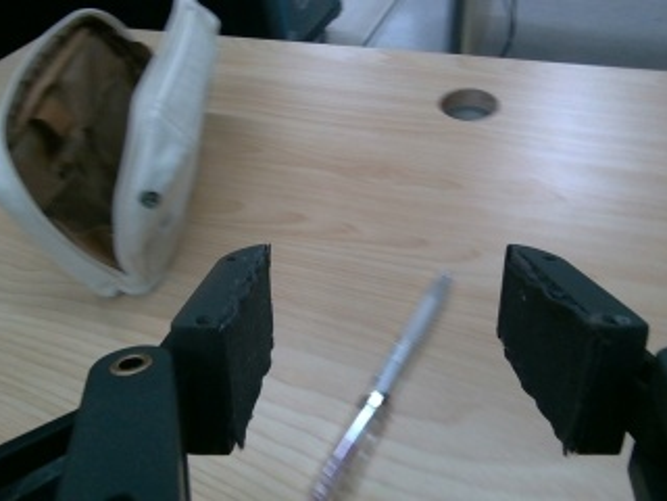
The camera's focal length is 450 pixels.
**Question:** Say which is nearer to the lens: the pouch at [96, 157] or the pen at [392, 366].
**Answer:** The pen

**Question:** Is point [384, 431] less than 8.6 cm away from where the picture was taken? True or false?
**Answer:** False

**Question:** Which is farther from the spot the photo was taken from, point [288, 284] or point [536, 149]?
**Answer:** Point [536, 149]

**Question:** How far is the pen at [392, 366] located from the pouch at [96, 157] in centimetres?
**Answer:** Around 25.4 cm

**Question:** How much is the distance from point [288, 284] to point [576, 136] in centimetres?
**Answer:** Around 24.3 cm

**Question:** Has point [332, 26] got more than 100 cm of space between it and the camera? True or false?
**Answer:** True

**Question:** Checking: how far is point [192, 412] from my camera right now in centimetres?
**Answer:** Around 7.3 cm

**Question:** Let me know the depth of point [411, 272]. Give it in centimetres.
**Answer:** Around 27.2 cm

